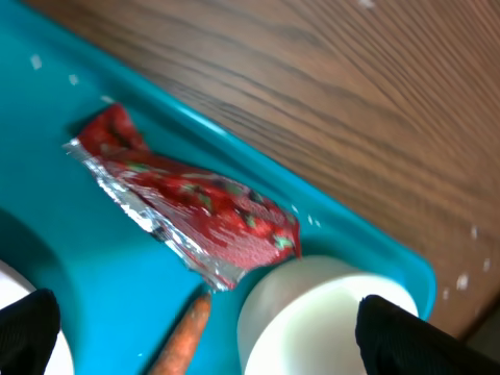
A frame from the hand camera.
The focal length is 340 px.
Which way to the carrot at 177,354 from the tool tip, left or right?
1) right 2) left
2)
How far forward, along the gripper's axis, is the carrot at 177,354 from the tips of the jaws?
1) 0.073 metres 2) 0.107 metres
1)
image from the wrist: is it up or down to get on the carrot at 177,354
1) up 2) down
2)
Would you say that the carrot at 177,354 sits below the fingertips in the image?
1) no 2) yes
2)
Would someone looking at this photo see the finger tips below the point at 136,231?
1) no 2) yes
2)
